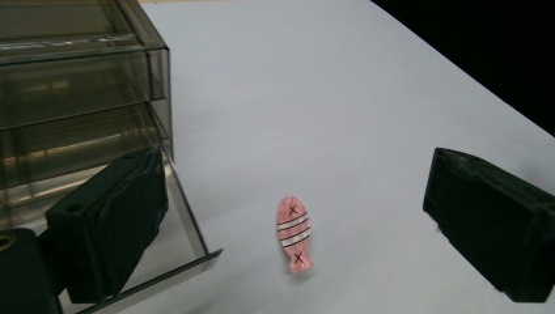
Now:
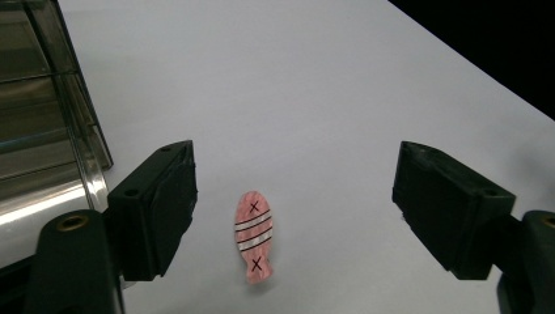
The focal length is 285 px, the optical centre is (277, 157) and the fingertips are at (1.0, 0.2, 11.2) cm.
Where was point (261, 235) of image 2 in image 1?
[301, 233]
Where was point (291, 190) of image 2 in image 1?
[322, 196]
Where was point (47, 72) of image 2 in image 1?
[147, 99]
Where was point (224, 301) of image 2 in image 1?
[273, 287]
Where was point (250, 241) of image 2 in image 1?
[292, 238]
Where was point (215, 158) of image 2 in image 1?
[255, 168]
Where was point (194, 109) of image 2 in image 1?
[233, 123]
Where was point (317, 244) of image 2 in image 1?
[347, 242]
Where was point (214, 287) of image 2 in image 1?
[263, 275]
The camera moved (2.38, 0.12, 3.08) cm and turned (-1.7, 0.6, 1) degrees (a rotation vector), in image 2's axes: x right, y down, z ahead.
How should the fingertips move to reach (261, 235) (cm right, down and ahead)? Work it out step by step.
In image 1: (301, 233)
Lens distortion: small
Corrected for the turn = (301, 233) rotated by (1.7, -0.6, -1) degrees = (299, 224)
Shift in x = 299 − 261 = 38 px
Pixels from centre = 299 − 277 = 22 px
Depth = (focal length × move right − pixels from centre × move ahead) / shift = (285 × 2.38 − 22 × 3.08) / 38 = (678.3 − 67.76) / 38 = 610.54 / 38 = 16.1 cm
Right of the camera = (x − centre x) × depth / focal length = (261 − 277) × 16.1 / 285 = -0.9 cm
Down from the camera = (y − centre y) × depth / focal length = (235 − 157) × 16.1 / 285 = 4.4 cm
From the fingertips = (right, down, depth) − fingertips = (-0.9, 4.4, 16.1) − (1.0, 0.2, 11.2) = (-1.9, 4.2, 4.9) cm
Is that point where the fingertips would close? no
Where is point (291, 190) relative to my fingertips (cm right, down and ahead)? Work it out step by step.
In image 1: (322, 196)
Lens distortion: small
Corrected for the turn = (322, 196) rotated by (1.7, -0.6, -1) degrees = (319, 187)
Shift in x = 319 − 291 = 28 px
Pixels from centre = 319 − 277 = 42 px
Depth = (focal length × move right − pixels from centre × move ahead) / shift = (285 × 2.38 − 42 × 3.08) / 28 = (678.3 − 129.36) / 28 = 548.94 / 28 = 19.6 cm
Right of the camera = (x − centre x) × depth / focal length = (291 − 277) × 19.6 / 285 = 1.0 cm
Down from the camera = (y − centre y) × depth / focal length = (190 − 157) × 19.6 / 285 = 2.3 cm
From the fingertips = (right, down, depth) − fingertips = (1.0, 2.3, 19.6) − (1.0, 0.2, 11.2) = (0.0, 2.1, 8.4) cm
Is that point where the fingertips would close? no
